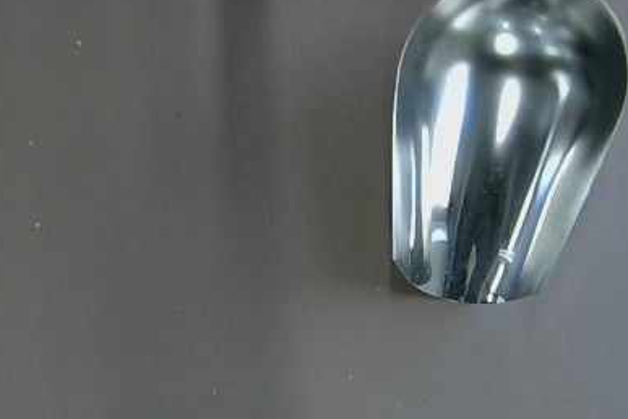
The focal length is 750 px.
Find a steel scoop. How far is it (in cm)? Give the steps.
Pixel: (515, 65)
Edges: (404, 46), (617, 117)
Size in the image = √((617 − 404)² + (117 − 46)²) = 225 px
Physical size ≈ 9.5 cm
Distance = focal length × physical size / size in the image = 750 × 9.5 / 225 = 31.7 cm
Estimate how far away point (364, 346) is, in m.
0.36
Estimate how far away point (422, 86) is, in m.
0.33
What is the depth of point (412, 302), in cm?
36.2
